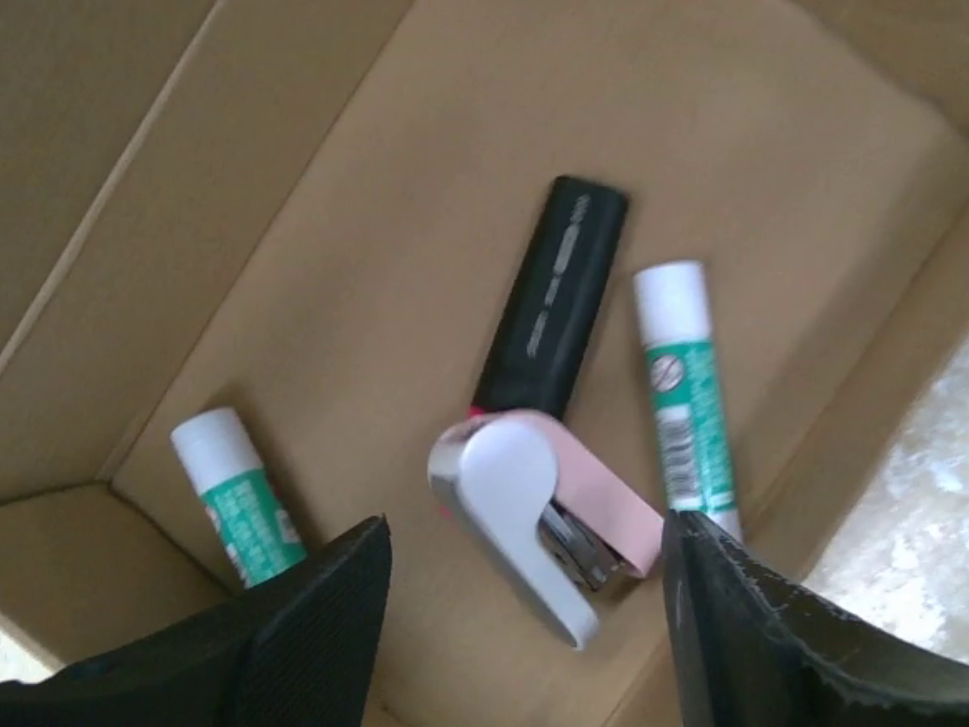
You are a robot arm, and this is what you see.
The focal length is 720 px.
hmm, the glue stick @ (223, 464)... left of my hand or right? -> Hmm, left.
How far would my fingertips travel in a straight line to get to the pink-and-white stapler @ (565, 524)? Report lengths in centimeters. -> Looks like 5.1 centimeters.
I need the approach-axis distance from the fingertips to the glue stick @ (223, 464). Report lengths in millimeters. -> 48 millimeters along the approach axis.
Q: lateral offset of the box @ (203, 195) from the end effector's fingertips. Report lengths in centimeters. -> Close to 9.9 centimeters to the left.
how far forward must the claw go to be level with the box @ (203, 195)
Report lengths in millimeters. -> Looks like 101 millimeters.
